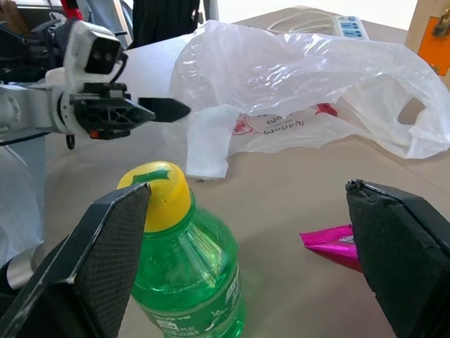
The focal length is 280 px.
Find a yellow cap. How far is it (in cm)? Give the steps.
Location: (169, 204)
Edges: (141, 165), (176, 223)
Span in the image = sqrt((176 - 141)^2 + (223 - 165)^2) = 68 px
Physical span: about 2.8 cm
Distance = focal length * physical span / span in the image = 280 * 2.8 / 68 = 11.5 cm
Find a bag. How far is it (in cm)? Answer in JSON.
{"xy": [333, 68], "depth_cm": 31.9}
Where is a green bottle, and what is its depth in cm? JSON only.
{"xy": [186, 288], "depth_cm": 12.8}
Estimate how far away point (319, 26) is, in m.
0.69
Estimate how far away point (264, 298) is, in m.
0.22
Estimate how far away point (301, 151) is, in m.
0.35
